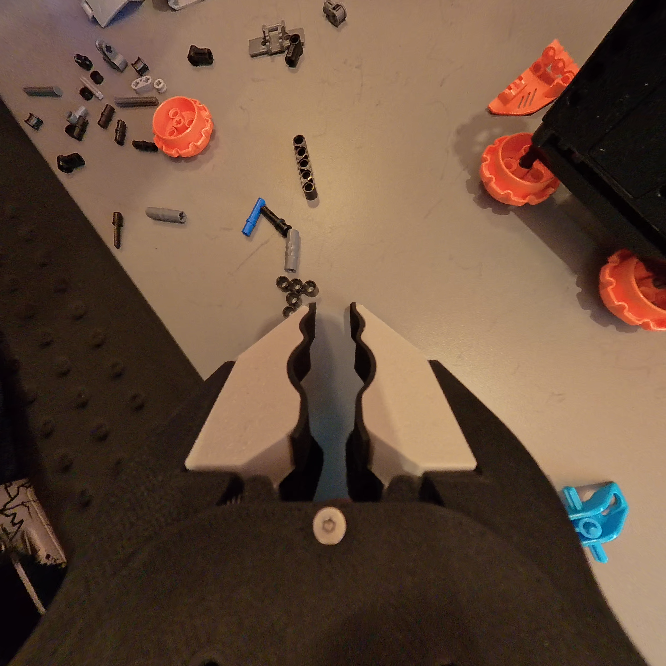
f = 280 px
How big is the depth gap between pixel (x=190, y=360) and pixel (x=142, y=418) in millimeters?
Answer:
22
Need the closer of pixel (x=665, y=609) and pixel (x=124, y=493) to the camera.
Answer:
pixel (x=124, y=493)
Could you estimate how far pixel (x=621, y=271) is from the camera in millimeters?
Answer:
124
